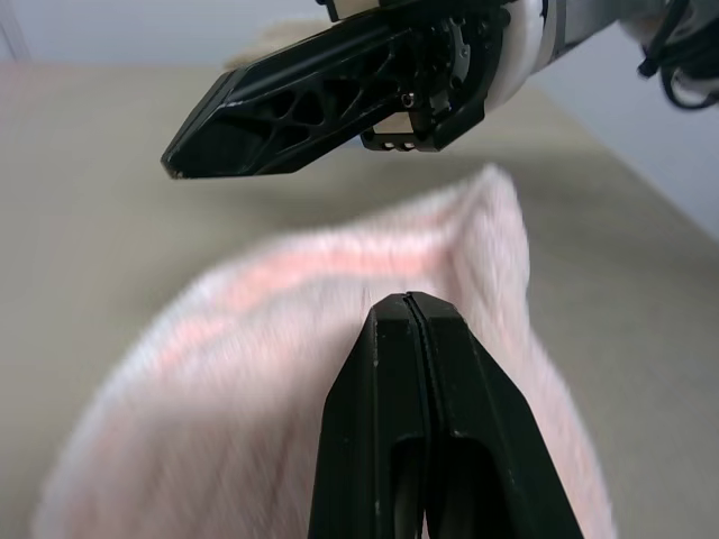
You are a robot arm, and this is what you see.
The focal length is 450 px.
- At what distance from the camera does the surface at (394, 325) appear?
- approx. 74 mm
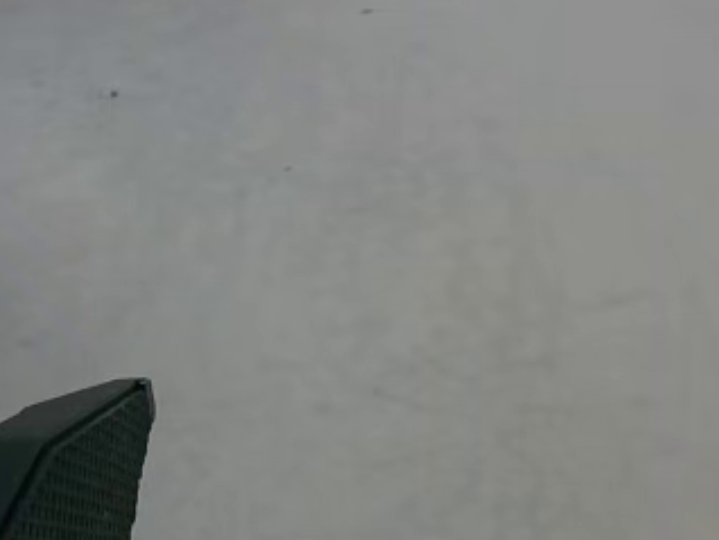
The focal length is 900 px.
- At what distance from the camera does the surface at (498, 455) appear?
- approx. 191 mm
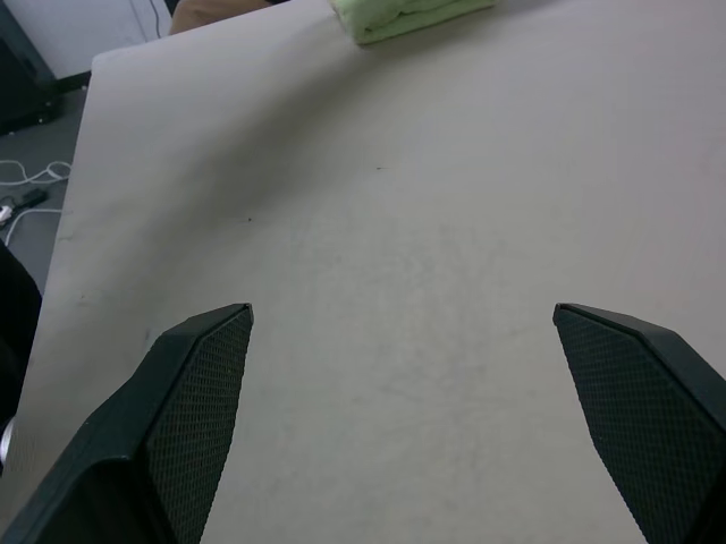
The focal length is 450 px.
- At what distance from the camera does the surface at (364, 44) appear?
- approx. 452 mm
